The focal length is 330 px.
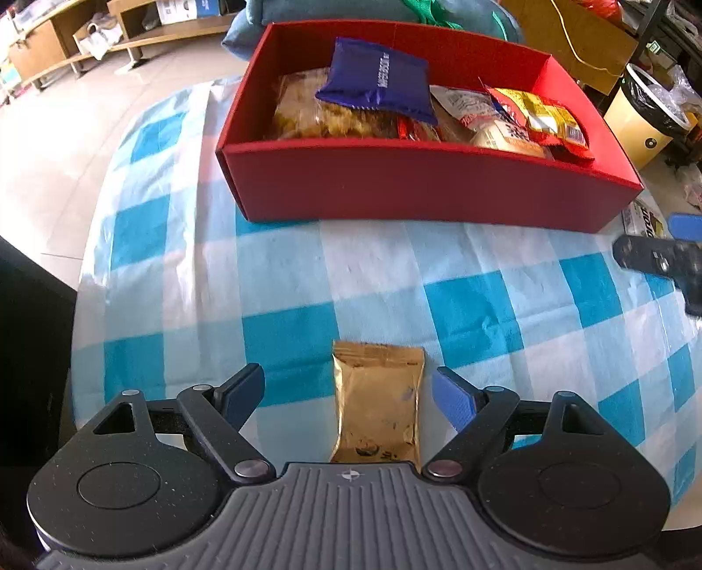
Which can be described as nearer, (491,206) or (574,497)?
(574,497)

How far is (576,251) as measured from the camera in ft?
0.690

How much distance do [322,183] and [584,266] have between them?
0.203 metres

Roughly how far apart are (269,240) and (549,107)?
0.250 meters

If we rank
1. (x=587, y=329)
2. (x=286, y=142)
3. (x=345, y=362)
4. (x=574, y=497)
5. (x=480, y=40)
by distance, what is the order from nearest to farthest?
1. (x=574, y=497)
2. (x=286, y=142)
3. (x=345, y=362)
4. (x=587, y=329)
5. (x=480, y=40)

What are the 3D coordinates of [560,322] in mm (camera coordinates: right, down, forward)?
(143, 18, 191)

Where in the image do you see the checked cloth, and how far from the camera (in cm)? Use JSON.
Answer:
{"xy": [474, 316], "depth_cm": 19.0}

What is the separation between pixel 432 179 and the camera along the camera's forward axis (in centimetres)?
16.9

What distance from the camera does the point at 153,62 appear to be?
736mm

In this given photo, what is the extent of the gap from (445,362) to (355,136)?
143 mm

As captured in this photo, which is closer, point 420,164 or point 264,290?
point 420,164

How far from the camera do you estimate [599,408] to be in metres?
0.173

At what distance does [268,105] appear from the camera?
208 millimetres

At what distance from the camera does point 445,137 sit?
0.740ft

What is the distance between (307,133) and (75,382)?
23.9 centimetres

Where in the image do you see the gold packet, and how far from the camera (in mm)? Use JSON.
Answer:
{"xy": [376, 404], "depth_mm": 159}

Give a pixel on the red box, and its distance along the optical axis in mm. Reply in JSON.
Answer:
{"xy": [421, 193], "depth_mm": 182}

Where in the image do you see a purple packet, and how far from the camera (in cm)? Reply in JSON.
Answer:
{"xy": [377, 79], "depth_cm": 18.0}

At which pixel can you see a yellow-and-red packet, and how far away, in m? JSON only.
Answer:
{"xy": [544, 119], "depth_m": 0.198}

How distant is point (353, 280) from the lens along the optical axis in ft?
0.643

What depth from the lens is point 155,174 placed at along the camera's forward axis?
22.5cm

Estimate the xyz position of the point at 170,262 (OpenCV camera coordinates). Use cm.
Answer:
(-12.2, -2.3, 19.8)
